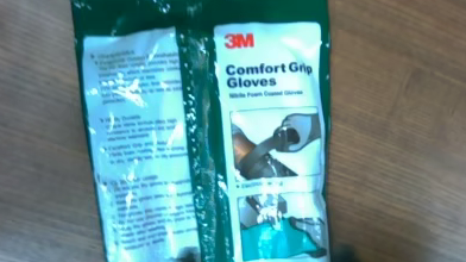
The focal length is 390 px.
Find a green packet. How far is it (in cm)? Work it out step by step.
Position in the image: (202, 45)
Edges: (89, 149), (327, 143)
Span in pixels = √((327 − 89)² + (149 − 143)²) = 238 px
Physical span ≈ 13.0 cm
Distance from the camera = focal length × physical span ÷ span in pixels = 390 × 13.0 ÷ 238 = 21.3 cm
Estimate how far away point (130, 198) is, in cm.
20.9
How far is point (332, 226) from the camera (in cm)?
24.2
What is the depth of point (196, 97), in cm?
21.0
